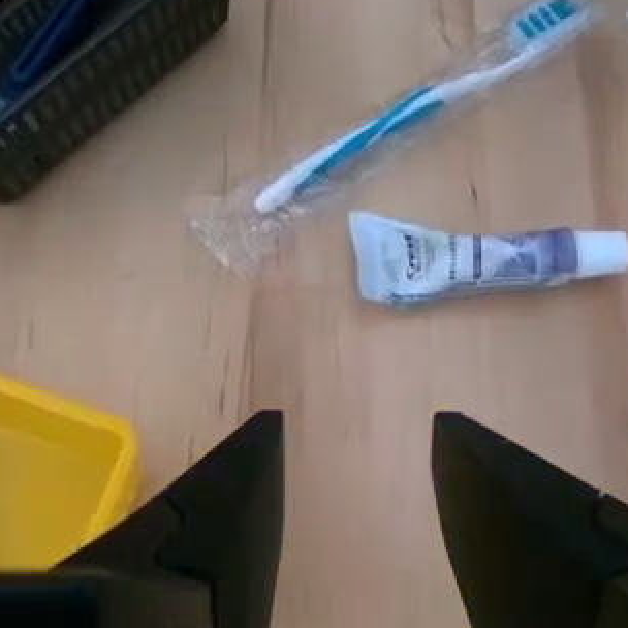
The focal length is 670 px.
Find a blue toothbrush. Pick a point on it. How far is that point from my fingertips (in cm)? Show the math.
Where the fingertips would meet: pixel (363, 447), depth ≈ 11.0 cm
Blue toothbrush: pixel (558, 15), depth ≈ 27.5 cm
Forward = object depth − fingertip depth = 27.5 − 11.0 = 16.5 cm
Right of the fingertips ≈ 9.6 cm
Down from the fingertips ≈ -14.9 cm
Total distance = √(forward² + right² + down²) = √(16.5² + 9.6² + (-14.9)²) = 24.2 cm
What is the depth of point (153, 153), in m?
0.28
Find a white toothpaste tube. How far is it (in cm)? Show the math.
Pixel: (422, 265)
Edge pixels: (355, 258), (604, 276)
Span in pixels = √((604 − 355)² + (276 − 258)²) = 250 px
Physical span ≈ 9.0 cm
Depth = focal length × physical span / span in pixels = 670 × 9.0 / 250 = 24.1 cm
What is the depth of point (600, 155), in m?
0.27
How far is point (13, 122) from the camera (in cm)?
23.4
